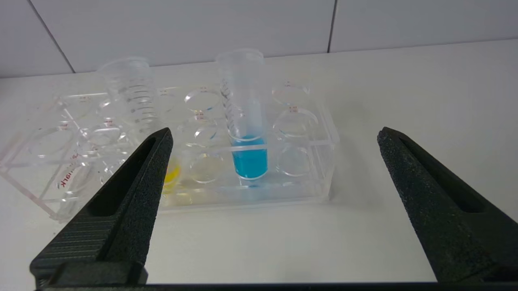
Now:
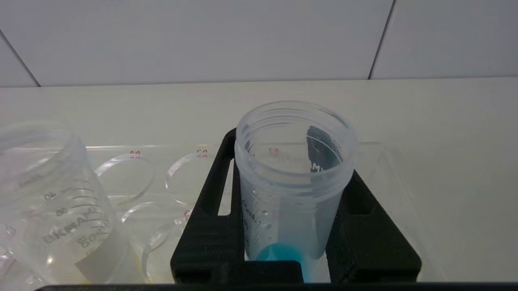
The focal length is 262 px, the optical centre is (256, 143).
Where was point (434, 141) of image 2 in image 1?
[374, 93]
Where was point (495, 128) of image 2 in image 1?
[420, 82]
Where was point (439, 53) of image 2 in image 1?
[382, 30]
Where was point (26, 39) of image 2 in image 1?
[68, 35]
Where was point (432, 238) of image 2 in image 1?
[361, 150]
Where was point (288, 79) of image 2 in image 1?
[268, 56]
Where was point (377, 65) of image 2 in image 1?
[335, 41]
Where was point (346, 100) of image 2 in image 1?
[312, 69]
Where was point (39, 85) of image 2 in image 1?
[74, 71]
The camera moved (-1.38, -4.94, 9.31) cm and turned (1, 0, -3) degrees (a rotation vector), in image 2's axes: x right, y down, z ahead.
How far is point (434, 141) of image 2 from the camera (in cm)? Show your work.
Same point in image 1: (374, 93)
Lens distortion: small
With the camera's turn undone = (374, 93) rotated by (-1, 0, 3) degrees = (376, 104)
Disparity in x = 376 - 434 = -58 px
Pixels from centre = 376 - 256 = 120 px
Depth = (focal length * move right - pixels from centre * move ahead) / disparity = (262 * (-1.38) - 120 * 9.31) / (-58) = (-361.56 - 1117.2) / (-58) = -1478.76 / (-58) = 25.5 cm
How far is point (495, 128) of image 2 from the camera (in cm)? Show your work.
Same point in image 1: (420, 82)
Lens distortion: small
With the camera's turn undone = (420, 82) rotated by (-1, 0, 3) degrees = (422, 95)
Disparity in x = 422 - 495 = -73 px
Pixels from centre = 422 - 256 = 166 px
Depth = (focal length * move right - pixels from centre * move ahead) / disparity = (262 * (-1.38) - 166 * 9.31) / (-73) = (-361.56 - 1545.46) / (-73) = -1907.02 / (-73) = 26.1 cm
